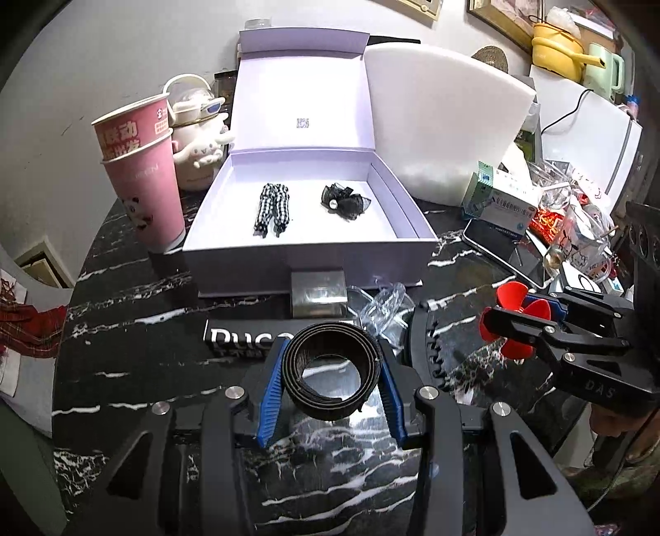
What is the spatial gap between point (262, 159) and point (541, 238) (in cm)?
50.9

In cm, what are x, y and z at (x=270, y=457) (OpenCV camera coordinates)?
(-3.9, 12.1, 13.7)

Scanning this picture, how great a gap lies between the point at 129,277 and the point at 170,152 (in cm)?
14.9

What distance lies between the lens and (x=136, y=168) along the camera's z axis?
0.559 ft

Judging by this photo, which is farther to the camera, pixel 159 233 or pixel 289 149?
pixel 289 149

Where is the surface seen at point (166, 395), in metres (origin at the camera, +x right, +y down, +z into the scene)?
(-0.128, 0.092, 0.155)

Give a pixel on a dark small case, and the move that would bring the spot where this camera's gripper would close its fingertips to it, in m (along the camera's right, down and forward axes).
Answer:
(318,290), offset (-0.008, -0.026, 0.063)

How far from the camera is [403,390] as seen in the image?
8.1 cm

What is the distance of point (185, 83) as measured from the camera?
0.252 metres

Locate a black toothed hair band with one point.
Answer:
[424,346]

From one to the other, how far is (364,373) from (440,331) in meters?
0.138

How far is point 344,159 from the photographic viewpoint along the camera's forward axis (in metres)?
0.358

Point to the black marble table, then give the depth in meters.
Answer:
(124, 330), 0.185 meters

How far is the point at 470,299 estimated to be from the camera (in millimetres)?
243

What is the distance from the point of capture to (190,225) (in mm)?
297

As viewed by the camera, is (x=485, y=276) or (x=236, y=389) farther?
(x=485, y=276)

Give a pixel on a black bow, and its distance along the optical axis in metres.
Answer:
[346, 201], 0.305 metres

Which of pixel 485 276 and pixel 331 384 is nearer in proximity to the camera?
pixel 331 384

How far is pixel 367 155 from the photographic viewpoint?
0.356 meters

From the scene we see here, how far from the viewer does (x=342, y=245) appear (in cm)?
20.0

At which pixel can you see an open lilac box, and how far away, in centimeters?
(307, 263), 20.9 centimeters

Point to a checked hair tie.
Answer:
[272, 208]

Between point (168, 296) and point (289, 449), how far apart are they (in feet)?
0.601
